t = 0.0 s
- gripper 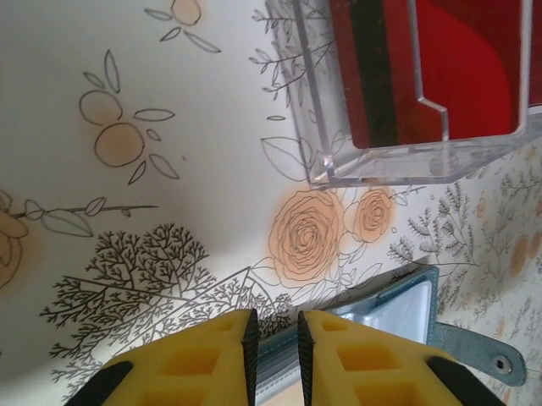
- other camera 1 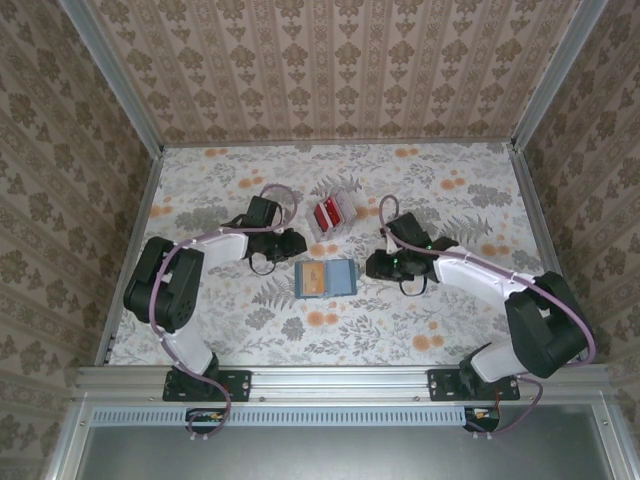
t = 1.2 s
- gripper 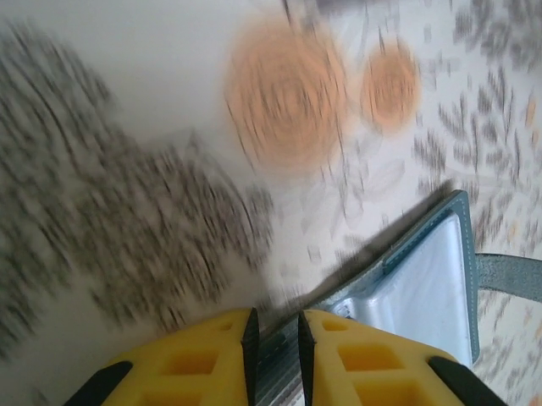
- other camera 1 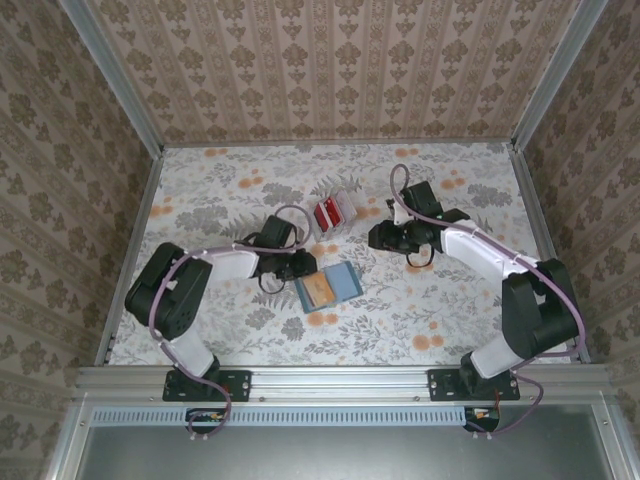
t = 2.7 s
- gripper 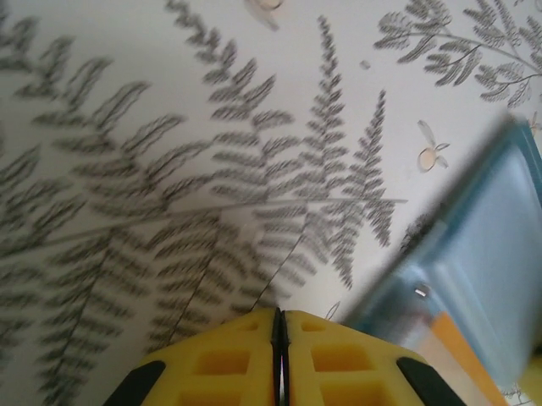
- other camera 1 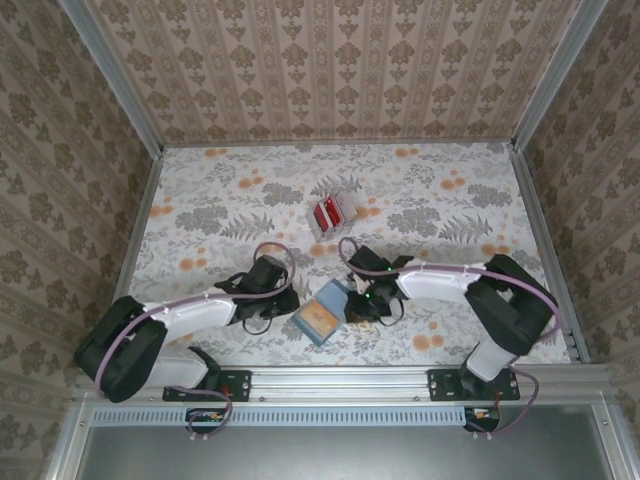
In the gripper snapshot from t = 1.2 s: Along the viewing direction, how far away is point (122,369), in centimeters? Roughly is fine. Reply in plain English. It's 6 cm away.
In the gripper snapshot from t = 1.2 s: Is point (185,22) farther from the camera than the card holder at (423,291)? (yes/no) No
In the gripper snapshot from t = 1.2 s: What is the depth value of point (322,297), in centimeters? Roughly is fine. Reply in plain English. 11 cm, roughly.
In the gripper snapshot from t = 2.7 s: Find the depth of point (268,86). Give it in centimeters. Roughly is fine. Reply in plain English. The depth is 8 cm.
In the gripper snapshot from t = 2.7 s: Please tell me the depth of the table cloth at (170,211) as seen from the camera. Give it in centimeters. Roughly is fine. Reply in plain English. Roughly 8 cm.
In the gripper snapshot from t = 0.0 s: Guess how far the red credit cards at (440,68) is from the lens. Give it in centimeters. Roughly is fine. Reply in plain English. 10 cm, roughly.
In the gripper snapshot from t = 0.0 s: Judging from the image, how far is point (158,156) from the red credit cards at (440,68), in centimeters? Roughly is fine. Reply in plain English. Just about 9 cm.
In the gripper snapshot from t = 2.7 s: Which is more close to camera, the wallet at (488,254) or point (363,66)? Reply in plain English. The closer one is point (363,66).
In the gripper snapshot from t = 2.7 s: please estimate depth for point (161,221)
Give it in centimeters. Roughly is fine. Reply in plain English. Point (161,221) sits about 7 cm away.
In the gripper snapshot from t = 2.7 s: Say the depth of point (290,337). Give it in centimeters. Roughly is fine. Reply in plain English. The camera is 7 cm from point (290,337).
